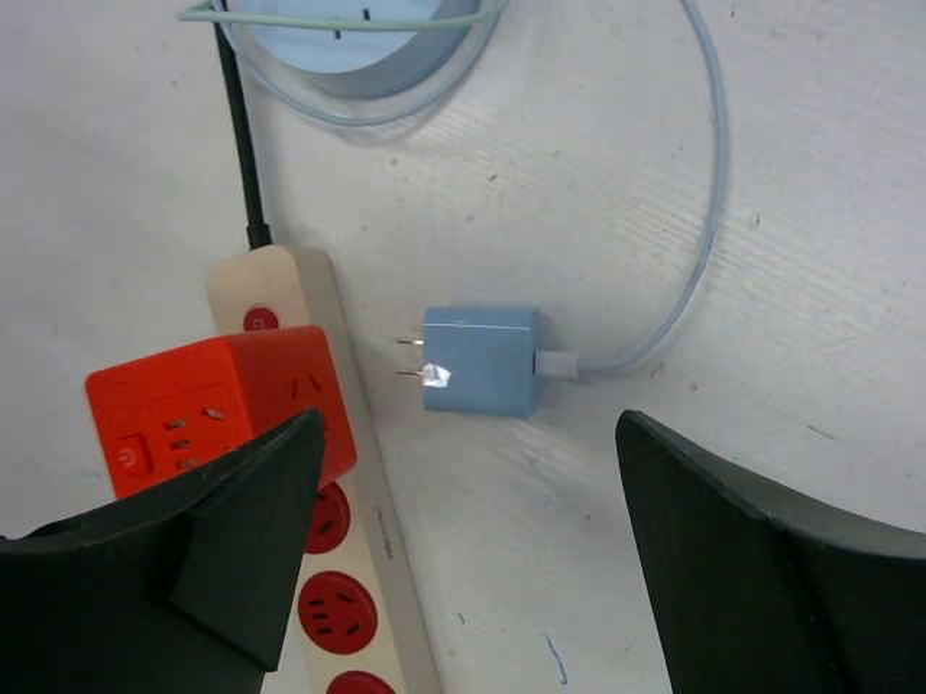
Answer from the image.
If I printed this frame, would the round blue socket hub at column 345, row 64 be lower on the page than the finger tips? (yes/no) No.
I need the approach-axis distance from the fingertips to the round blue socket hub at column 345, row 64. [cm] Roughly 14 cm.
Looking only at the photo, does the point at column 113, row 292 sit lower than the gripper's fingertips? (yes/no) No.
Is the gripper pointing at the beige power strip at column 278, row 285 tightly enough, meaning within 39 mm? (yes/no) No.
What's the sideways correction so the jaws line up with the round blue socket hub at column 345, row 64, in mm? Left: 48 mm.
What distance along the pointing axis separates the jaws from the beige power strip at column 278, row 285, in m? Roughly 0.09 m.
